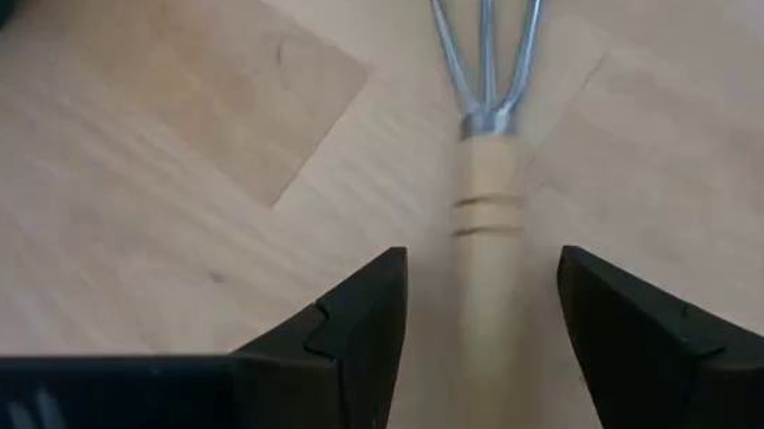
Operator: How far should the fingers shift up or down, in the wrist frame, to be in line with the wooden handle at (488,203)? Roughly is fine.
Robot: Up 1 cm
